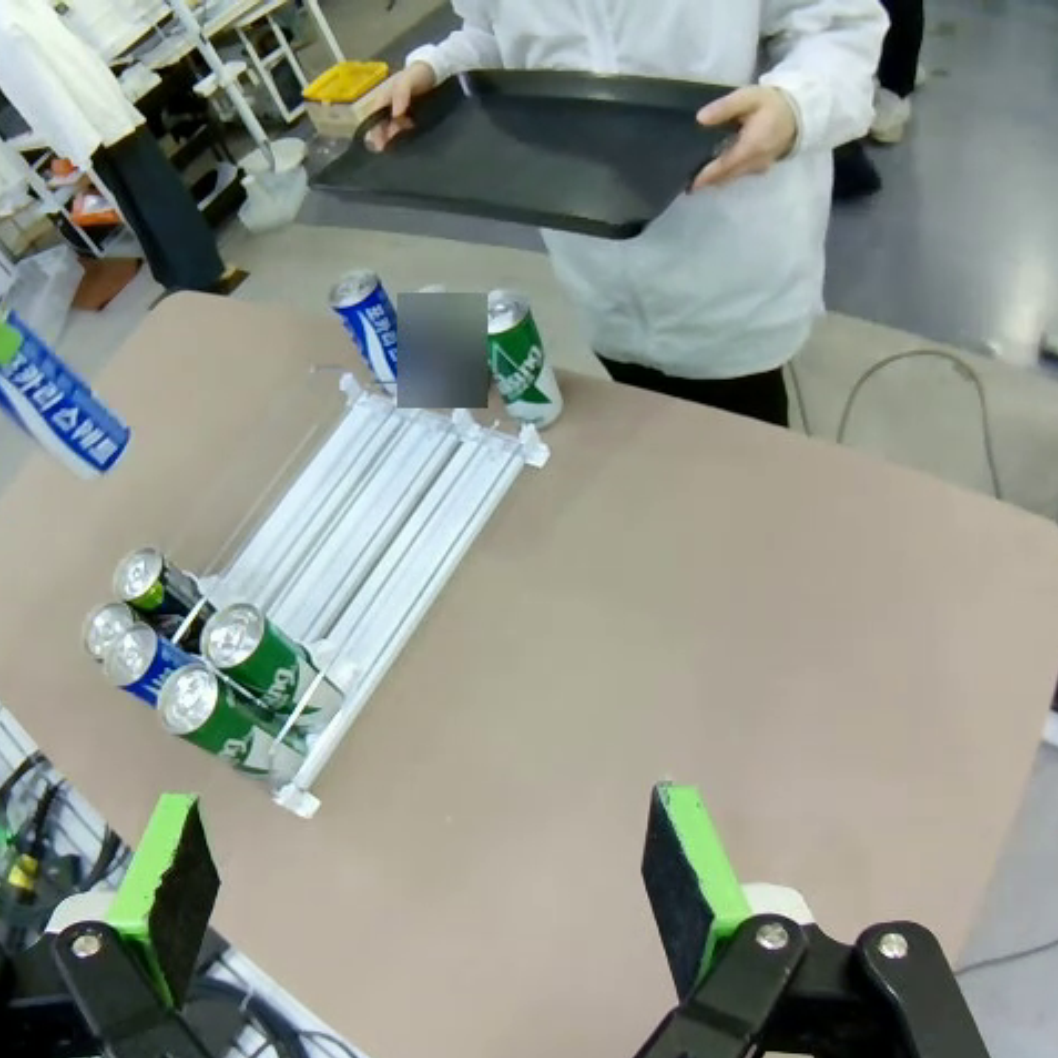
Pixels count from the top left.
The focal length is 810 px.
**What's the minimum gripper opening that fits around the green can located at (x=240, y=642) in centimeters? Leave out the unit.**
5.0

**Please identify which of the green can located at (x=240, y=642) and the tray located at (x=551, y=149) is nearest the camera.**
green can

